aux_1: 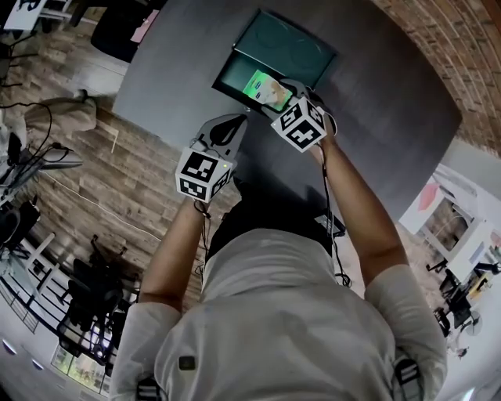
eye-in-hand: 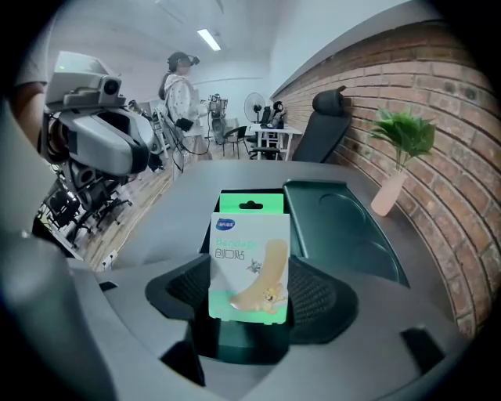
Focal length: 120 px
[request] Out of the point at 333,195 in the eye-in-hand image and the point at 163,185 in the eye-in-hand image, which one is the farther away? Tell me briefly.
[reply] The point at 163,185 in the eye-in-hand image, I'd say.
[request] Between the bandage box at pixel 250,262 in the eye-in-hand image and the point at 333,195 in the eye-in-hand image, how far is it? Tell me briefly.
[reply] About 19.1 cm.
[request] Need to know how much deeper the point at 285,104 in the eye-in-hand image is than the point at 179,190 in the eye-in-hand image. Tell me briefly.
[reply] Estimated 161.7 cm.
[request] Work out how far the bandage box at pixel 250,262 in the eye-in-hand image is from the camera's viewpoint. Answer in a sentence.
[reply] Its depth is about 8.3 cm.
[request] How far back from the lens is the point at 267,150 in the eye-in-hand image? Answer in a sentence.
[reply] It's roughly 108.5 cm from the lens.
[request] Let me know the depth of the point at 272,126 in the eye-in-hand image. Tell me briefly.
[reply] Depth: 138.1 cm.
